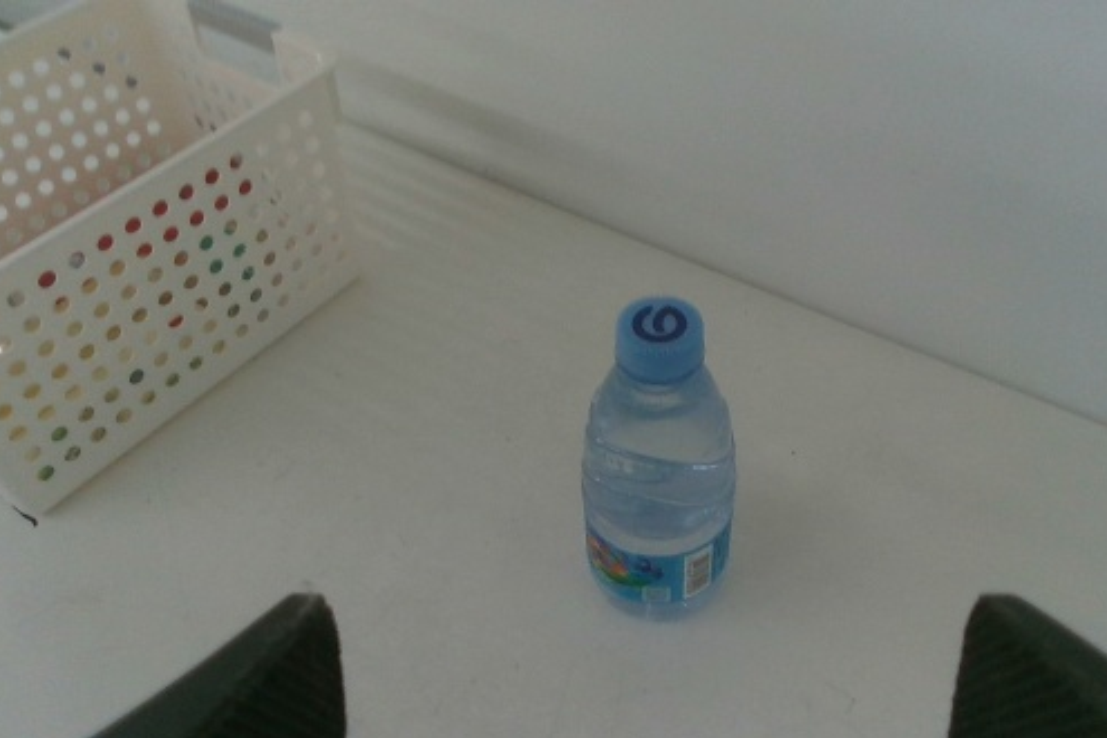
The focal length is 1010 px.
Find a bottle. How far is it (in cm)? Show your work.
Position in the image: (660, 450)
Opposite edges: (584, 458), (732, 458)
Size in pixels = 732 - 584 = 148 px
Actual size ~ 5.7 cm
Distance from the camera = focal length * actual size / size in pixels = 1010 * 5.7 / 148 = 38.9 cm
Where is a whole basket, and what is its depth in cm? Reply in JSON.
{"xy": [112, 209], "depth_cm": 45.3}
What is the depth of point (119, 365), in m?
0.509
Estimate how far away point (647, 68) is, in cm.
56.5
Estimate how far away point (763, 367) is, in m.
0.563
